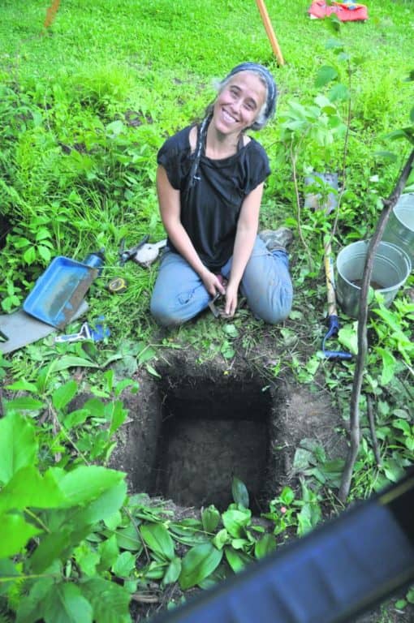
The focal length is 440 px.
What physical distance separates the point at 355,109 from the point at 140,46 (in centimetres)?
220

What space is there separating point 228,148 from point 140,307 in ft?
2.95

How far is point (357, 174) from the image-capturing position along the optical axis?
279cm

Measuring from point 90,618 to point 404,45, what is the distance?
16.6ft

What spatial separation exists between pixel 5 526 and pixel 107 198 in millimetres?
2515

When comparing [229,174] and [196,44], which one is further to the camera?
[196,44]

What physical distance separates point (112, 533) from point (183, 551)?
26cm

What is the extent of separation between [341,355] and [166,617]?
1.83m

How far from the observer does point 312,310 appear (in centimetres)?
226

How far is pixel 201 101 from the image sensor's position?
3.51 meters

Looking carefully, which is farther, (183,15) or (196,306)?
(183,15)

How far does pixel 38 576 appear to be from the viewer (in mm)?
758

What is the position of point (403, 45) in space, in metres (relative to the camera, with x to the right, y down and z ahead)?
(1.88, -2.55, 4.24)

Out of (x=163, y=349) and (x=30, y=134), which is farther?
(x=30, y=134)

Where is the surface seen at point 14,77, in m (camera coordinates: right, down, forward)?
(-1.55, -1.88, 3.57)

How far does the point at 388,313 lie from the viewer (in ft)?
5.65

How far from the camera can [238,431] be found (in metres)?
2.34

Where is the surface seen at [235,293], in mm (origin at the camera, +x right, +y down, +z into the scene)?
(142, -90, 2195)

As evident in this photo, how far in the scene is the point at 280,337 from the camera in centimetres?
216

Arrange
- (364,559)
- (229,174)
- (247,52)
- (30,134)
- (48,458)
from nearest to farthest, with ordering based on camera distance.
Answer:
(364,559)
(48,458)
(229,174)
(30,134)
(247,52)

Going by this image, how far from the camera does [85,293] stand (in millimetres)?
2367

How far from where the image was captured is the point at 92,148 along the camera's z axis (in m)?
3.00

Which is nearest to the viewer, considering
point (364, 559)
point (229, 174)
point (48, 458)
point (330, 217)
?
point (364, 559)
